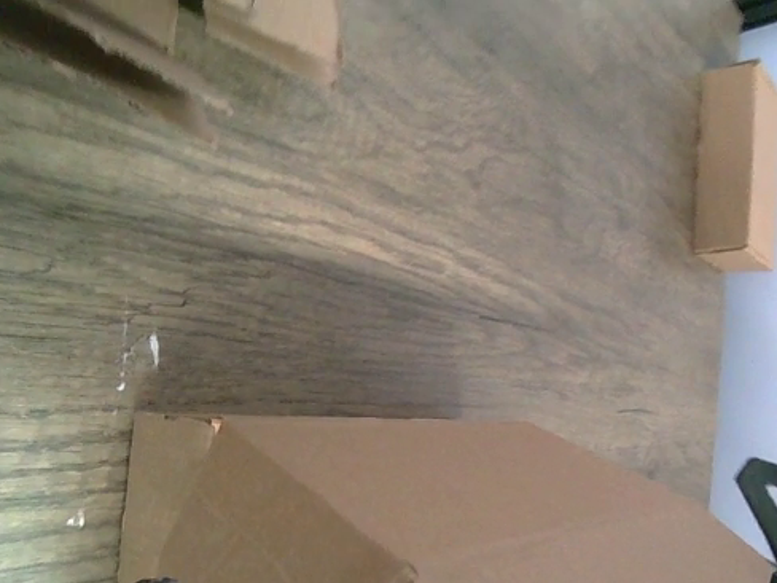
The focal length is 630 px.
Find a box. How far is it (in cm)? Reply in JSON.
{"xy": [742, 104], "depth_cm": 59.0}
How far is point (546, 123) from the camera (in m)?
0.41
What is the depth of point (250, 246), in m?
0.25
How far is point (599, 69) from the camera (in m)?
0.47
